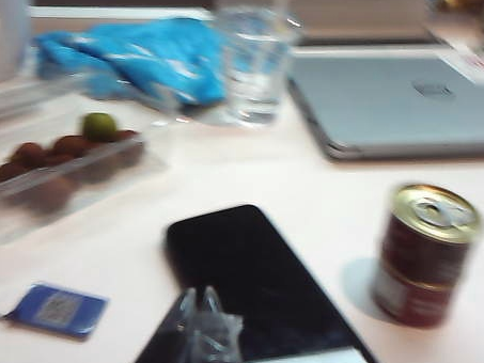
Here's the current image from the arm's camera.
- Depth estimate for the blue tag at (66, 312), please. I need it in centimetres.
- About 29 cm.
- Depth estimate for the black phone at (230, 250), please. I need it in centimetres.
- About 33 cm.
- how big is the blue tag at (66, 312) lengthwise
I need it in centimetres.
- About 5 cm.
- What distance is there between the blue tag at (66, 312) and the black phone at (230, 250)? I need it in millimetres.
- About 108 mm.
